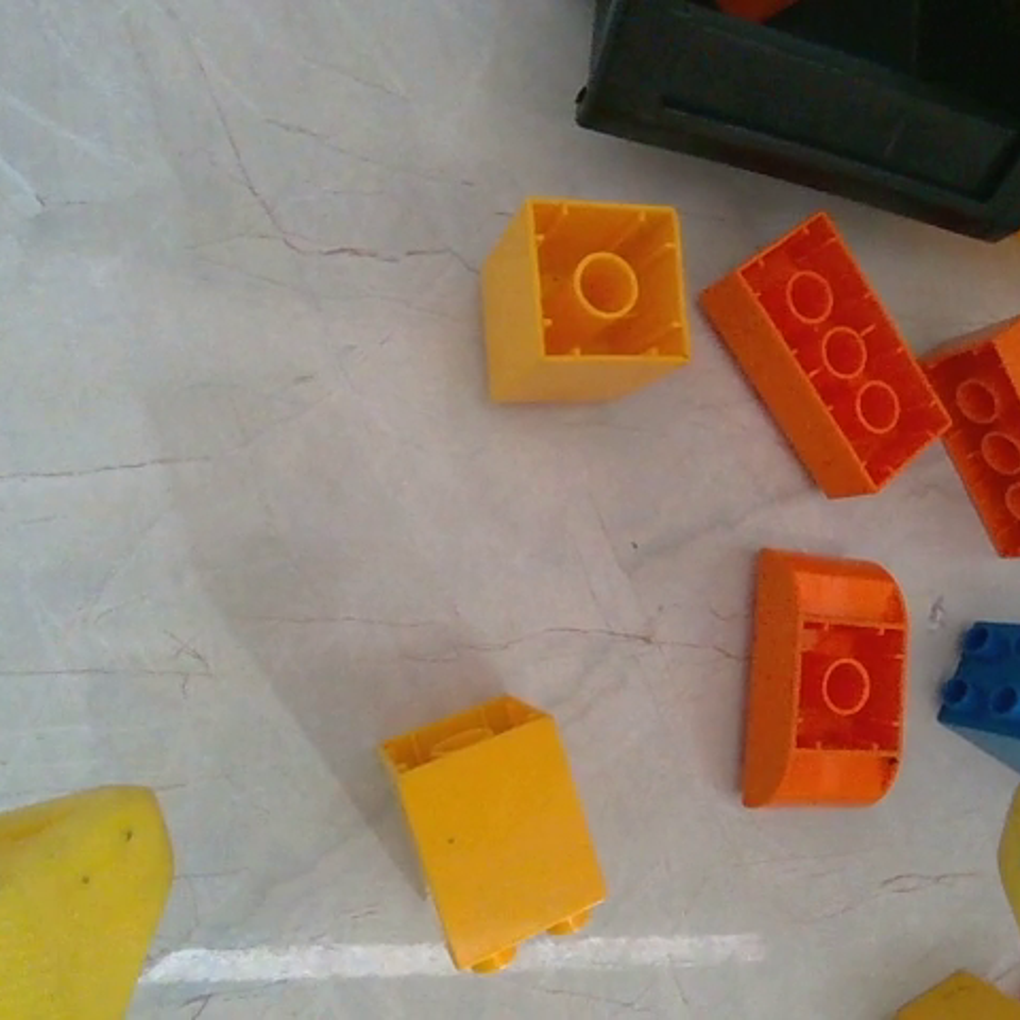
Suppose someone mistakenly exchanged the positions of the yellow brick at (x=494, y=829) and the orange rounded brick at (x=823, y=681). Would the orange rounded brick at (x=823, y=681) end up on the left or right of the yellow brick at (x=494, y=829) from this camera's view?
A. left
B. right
A. left
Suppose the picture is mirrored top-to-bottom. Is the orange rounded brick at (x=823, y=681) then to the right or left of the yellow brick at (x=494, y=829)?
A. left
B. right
B. right
